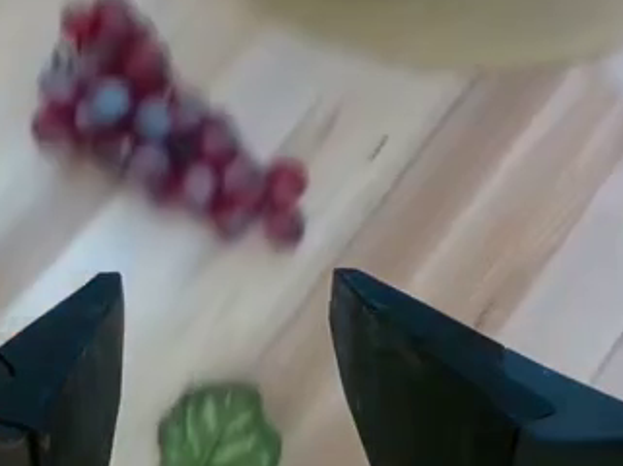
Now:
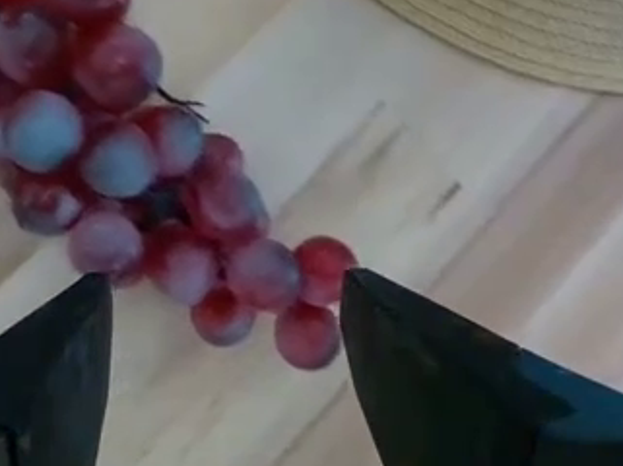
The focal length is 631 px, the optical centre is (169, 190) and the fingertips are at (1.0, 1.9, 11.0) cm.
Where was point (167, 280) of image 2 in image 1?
[189, 189]
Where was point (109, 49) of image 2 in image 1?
[143, 51]
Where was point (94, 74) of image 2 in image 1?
[134, 67]
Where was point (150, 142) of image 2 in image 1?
[170, 103]
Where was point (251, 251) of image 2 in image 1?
[235, 165]
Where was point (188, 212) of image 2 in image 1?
[198, 147]
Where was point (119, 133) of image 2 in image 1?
[150, 97]
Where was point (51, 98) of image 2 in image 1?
[111, 82]
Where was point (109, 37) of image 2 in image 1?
[143, 46]
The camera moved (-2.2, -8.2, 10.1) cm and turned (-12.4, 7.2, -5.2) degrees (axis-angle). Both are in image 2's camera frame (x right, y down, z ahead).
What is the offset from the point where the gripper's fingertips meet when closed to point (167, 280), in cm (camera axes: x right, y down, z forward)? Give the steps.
Match in image 1: (189, 189)
Lens distortion: small
Without the rotation = (189, 189) rotated by (12.4, -7.2, 5.2) degrees = (115, 48)
Parallax in y = 48 - 280 = -232 px
Pixels from centre = 48 - 190 = -142 px
Depth = (focal length × move down - pixels from centre × move ahead) / parallax = (631 × (-8.2) - (-142) × 10.1) / (-232) = (-5174.2 - (-1434.2)) / (-232) = -3740 / (-232) = 16.1 cm
Right of the camera = (x - centre x) × depth / focal length = (167 - 169) × 16.1 / 631 = -0.1 cm
Down from the camera = (y - centre y) × depth / focal length = (280 - 190) × 16.1 / 631 = 2.3 cm
From the fingertips = (right, down, depth) - fingertips = (-0.1, 2.3, 16.1) - (1.0, 1.9, 11.0) = (-1.1, 0.4, 5.1) cm
If I closed now, would that point be between the fingertips? no
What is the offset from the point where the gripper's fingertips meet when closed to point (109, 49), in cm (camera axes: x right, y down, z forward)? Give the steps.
Match in image 1: (143, 51)
Lens distortion: small
Without the rotation = (143, 51) rotated by (12.4, -7.2, 5.2) degrees = (78, -111)
Parallax in y = -111 - 49 = -160 px
Pixels from centre = -111 - 190 = -301 px
Depth = (focal length × move down - pixels from centre × move ahead) / parallax = (631 × (-8.2) - (-301) × 10.1) / (-160) = (-5174.2 - (-3040.1)) / (-160) = -2134.1 / (-160) = 13.3 cm
Right of the camera = (x - centre x) × depth / focal length = (109 - 169) × 13.3 / 631 = -1.3 cm
Down from the camera = (y - centre y) × depth / focal length = (49 - 190) × 13.3 / 631 = -3.0 cm
From the fingertips = (right, down, depth) - fingertips = (-1.3, -3.0, 13.3) - (1.0, 1.9, 11.0) = (-2.3, -4.9, 2.3) cm
If I closed now, would that point be between the fingertips? no
